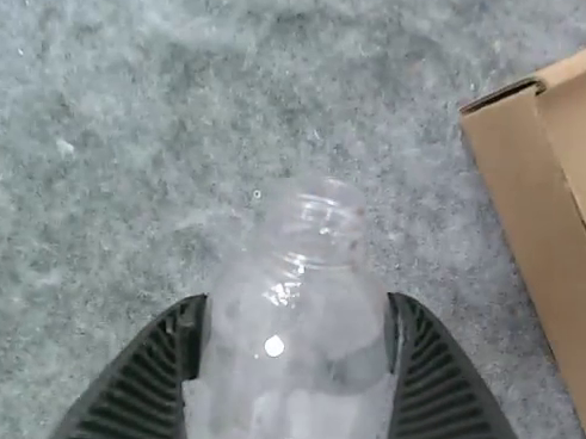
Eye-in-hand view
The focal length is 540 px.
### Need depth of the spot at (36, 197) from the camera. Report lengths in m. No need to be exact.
Approximately 0.18 metres

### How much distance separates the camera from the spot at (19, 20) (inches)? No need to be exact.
Approximately 7 inches

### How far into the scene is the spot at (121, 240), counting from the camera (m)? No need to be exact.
Approximately 0.18 metres

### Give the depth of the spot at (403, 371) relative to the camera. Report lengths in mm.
Approximately 108 millimetres

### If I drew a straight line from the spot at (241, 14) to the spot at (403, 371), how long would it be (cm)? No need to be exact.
Approximately 13 centimetres

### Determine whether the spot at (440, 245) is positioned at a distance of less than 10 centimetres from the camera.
No

